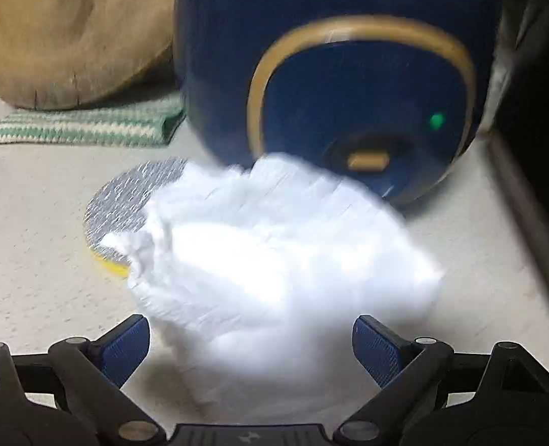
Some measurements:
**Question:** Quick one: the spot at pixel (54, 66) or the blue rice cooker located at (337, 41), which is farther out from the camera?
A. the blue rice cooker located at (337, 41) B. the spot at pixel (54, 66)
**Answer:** B

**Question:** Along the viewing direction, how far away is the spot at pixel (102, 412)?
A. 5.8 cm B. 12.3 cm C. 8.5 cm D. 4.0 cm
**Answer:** A

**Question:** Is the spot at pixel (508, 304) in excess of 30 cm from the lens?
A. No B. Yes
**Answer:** A

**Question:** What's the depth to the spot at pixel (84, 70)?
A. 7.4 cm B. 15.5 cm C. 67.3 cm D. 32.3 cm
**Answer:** D

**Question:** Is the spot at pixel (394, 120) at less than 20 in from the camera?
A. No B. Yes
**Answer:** B

